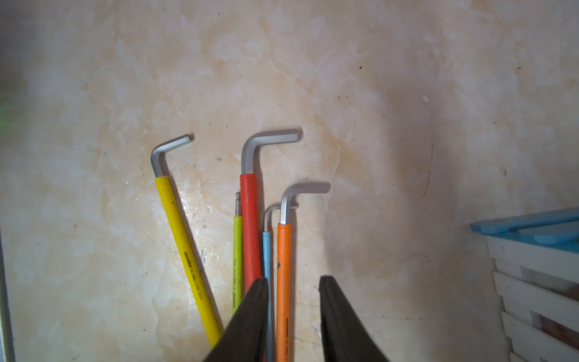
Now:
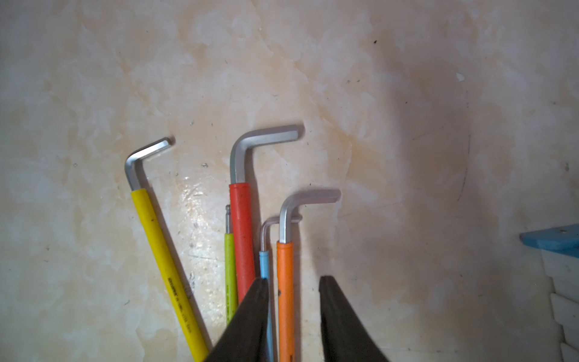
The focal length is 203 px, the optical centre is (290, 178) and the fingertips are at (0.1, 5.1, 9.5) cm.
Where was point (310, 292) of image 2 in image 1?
[304, 267]
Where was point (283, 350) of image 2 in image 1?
[280, 314]
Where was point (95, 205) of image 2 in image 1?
[120, 189]
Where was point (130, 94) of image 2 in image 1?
[157, 97]
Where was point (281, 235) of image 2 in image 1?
[281, 217]
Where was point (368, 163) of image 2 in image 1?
[353, 162]
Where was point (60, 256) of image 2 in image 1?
[86, 233]
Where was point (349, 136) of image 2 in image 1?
[339, 140]
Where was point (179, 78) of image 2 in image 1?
[200, 86]
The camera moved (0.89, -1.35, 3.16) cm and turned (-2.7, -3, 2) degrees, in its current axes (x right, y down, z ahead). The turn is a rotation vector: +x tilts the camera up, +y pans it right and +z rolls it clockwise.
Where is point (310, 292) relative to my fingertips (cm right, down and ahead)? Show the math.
Match in image 1: (304, 267)
Lens distortion: small
Without the rotation = (304, 267) rotated by (2.7, 3, -2) degrees = (317, 256)
Disparity in y = 256 - 292 = -36 px
Pixels from centre = 256 - 178 = 78 px
Depth = (focal length * move down - pixels from centre * move ahead) / disparity = (203 * (-1.35) - 78 * 3.16) / (-36) = (-274.05 - 246.48) / (-36) = -520.53 / (-36) = 14.5 cm
Right of the camera ≈ 1.4 cm
Down from the camera ≈ 7.6 cm
From the fingertips = (right, down, depth) - fingertips = (1.4, 7.6, 14.5) - (0.1, 5.1, 9.5) = (1.3, 2.5, 5.0) cm
Between the fingers? no
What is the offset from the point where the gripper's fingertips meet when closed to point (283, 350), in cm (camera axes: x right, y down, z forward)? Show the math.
Match in image 1: (280, 314)
Lens distortion: small
Without the rotation = (280, 314) rotated by (2.7, 3, -2) degrees = (295, 301)
Disparity in y = 301 - 350 = -49 px
Pixels from centre = 301 - 178 = 123 px
Depth = (focal length * move down - pixels from centre * move ahead) / disparity = (203 * (-1.35) - 123 * 3.16) / (-49) = (-274.05 - 388.68) / (-49) = -662.73 / (-49) = 13.5 cm
Right of the camera ≈ -0.4 cm
Down from the camera ≈ 10.7 cm
From the fingertips = (right, down, depth) - fingertips = (-0.4, 10.7, 13.5) - (0.1, 5.1, 9.5) = (-0.5, 5.6, 4.0) cm
Between the fingers? no
